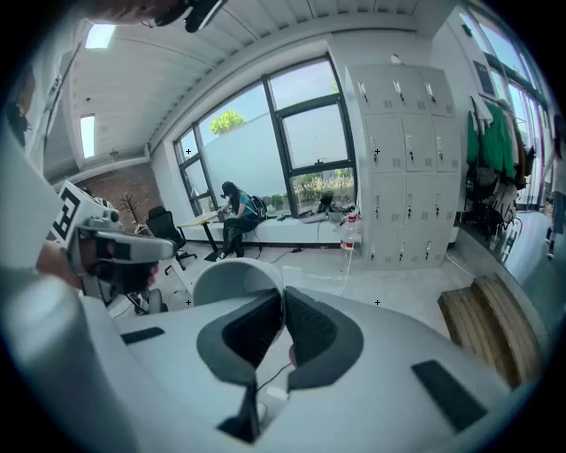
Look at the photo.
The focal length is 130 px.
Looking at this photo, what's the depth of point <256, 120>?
163 cm.

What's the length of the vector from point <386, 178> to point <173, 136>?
368 cm.

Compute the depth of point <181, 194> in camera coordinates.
261 cm.

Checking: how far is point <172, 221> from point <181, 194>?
88 cm.

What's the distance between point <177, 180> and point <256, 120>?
224 cm.

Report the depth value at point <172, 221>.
207 cm.

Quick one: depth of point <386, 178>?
85 cm.

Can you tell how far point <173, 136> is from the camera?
204 cm.

